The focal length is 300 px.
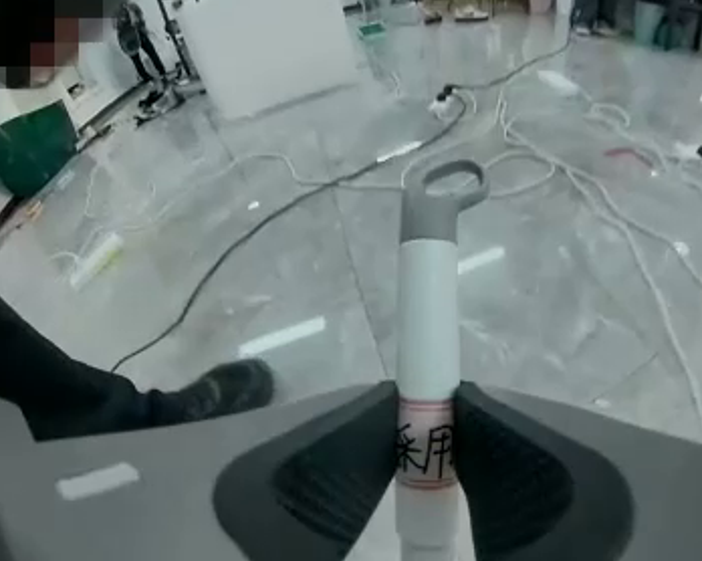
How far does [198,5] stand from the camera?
3.302 feet

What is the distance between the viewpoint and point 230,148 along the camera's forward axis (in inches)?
48.01

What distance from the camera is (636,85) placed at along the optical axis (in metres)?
0.75

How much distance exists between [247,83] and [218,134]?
0.28 meters

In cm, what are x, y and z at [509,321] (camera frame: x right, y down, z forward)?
(25.8, 7.7, 46.1)

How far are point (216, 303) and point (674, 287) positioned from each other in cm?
94.4

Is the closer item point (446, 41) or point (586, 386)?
point (586, 386)

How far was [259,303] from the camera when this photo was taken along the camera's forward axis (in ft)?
2.16

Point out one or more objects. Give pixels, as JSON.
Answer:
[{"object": "white broom", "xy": [428, 313]}]

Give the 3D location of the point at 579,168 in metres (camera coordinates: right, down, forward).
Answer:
(0.577, -0.279, 0.593)

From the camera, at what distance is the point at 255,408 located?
50.2 cm

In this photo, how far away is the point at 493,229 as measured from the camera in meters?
0.58

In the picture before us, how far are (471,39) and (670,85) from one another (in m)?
1.30

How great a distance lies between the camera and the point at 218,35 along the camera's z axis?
44.42 inches

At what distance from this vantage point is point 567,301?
43.8 centimetres

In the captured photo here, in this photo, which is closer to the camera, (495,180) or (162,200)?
(495,180)

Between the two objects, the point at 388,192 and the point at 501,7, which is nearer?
the point at 388,192

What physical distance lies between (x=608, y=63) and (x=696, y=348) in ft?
5.18
